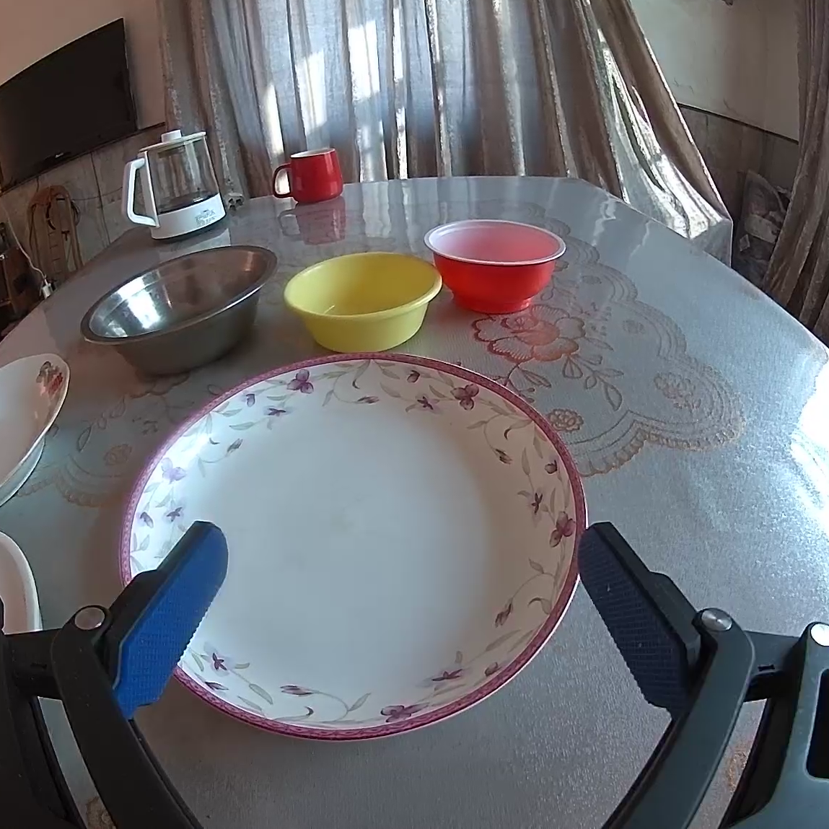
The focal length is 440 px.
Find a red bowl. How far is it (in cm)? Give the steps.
Pixel: (495, 274)
Edge pixels: (433, 263), (553, 270)
Apparent size = √((553 − 433)² + (270 − 263)²) = 120 px
Physical size ≈ 9.3 cm
Distance from the camera = focal length × physical size ÷ apparent size = 440 × 9.3 ÷ 120 = 34.1 cm
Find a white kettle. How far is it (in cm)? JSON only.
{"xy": [174, 198], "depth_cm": 59.6}
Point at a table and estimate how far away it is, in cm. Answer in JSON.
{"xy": [737, 469], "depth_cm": 20.2}
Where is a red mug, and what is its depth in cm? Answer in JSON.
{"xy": [311, 174], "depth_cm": 67.0}
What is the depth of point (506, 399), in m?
0.23
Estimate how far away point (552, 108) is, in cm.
140.4
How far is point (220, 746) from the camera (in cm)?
11.7
